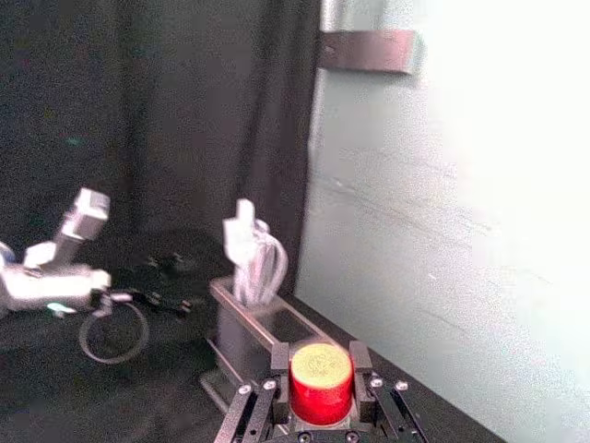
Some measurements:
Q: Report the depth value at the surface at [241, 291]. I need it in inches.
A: around 17.4in
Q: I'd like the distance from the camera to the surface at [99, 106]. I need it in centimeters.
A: around 77.0cm
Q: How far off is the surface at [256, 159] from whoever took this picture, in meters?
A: around 1.025m
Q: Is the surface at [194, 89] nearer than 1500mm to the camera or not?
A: yes
